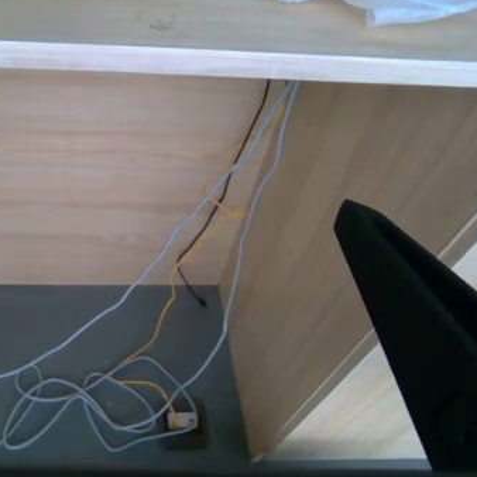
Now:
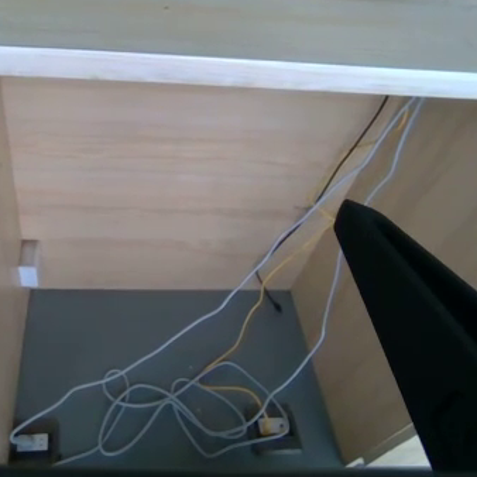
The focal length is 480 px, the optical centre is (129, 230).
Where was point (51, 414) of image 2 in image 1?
out of view
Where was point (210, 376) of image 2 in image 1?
[125, 370]
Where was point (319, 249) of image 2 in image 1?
[235, 242]
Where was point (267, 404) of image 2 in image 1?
[174, 397]
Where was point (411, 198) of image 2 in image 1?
[292, 188]
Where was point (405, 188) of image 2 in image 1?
[289, 179]
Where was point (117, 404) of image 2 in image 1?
[27, 398]
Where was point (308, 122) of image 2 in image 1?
[194, 113]
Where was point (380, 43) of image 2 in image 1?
out of view
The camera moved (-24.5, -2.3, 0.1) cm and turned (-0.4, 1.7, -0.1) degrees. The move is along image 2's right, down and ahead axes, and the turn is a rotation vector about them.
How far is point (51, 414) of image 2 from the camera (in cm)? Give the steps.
In image 1: out of view, so can't triangulate
Depth by eye ~ 109.0 cm
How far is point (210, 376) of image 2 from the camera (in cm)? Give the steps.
In image 1: (125, 370)
Lens distortion: small
Without the rotation = (125, 370) rotated by (0.4, -1.7, 0.1) degrees = (111, 366)
Disparity in x = 111 - 210 = -99 px
Pixels from centre = 111 - 129 = -18 px
Depth = (focal length * move right - pixels from centre * move ahead) / disparity = (480 * (-24.5) - (-18) * 0.1) / (-99) = (-11760 - (-1.8)) / (-99) = -11758.2 / (-99) = 118.8 cm
